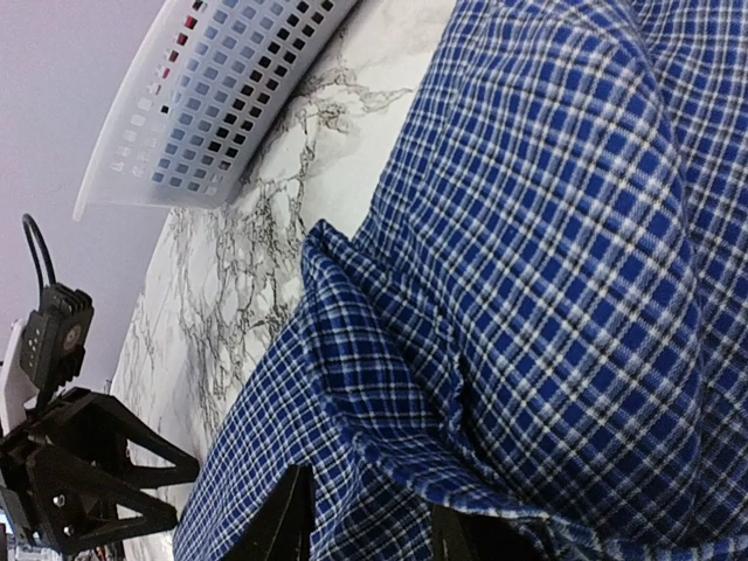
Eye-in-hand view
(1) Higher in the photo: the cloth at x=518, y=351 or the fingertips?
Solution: In the photo, the cloth at x=518, y=351 appears higher than the fingertips.
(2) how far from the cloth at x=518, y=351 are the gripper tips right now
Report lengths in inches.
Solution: My estimate: 2.0in.
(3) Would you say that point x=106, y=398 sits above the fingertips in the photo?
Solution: Yes.
